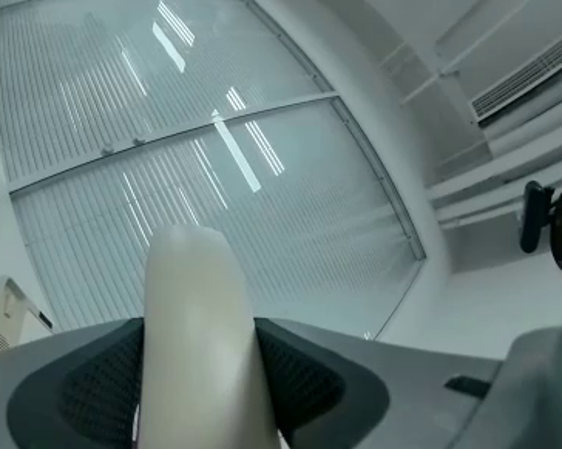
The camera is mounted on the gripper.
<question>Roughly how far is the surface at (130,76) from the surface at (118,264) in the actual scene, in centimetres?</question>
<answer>71 cm</answer>
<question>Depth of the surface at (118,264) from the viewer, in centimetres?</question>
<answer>53 cm</answer>
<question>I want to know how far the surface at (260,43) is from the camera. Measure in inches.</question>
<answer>45 in</answer>
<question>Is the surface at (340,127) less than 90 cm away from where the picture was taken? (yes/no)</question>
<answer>No</answer>
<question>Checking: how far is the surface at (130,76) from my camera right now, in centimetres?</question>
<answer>65 cm</answer>
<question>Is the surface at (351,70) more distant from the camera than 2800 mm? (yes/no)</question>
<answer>No</answer>
